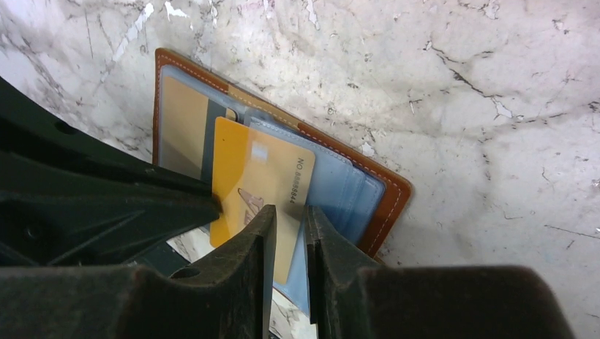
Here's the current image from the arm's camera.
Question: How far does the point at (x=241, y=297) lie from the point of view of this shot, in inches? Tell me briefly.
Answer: The point at (x=241, y=297) lies at roughly 2.5 in from the camera.

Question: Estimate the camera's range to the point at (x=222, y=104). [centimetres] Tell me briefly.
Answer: Along the camera's viewing axis, the point at (x=222, y=104) is 16.1 cm out.

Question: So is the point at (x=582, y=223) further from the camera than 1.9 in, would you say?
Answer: Yes.

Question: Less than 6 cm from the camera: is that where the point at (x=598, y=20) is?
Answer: No.

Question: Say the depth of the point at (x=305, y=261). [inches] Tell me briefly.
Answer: The camera sees the point at (x=305, y=261) at a depth of 6.2 in.

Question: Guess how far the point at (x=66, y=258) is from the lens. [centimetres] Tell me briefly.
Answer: Looking through the camera, the point at (x=66, y=258) is about 15.3 cm away.

